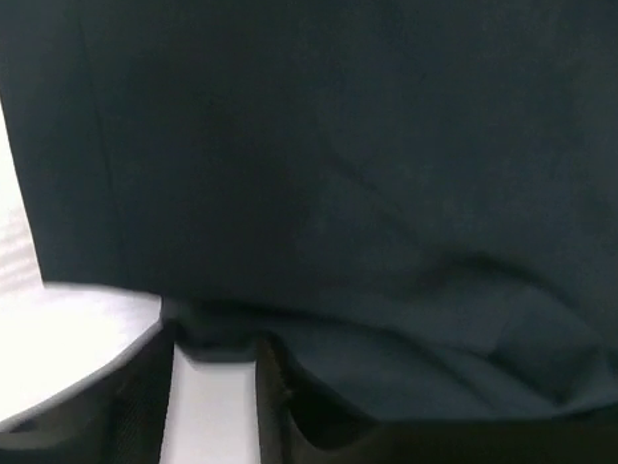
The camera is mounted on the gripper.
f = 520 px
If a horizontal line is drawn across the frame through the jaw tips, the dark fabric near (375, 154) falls above it.
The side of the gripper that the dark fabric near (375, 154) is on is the right.
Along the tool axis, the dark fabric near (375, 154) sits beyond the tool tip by 44 mm.
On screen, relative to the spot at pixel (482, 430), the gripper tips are higher.
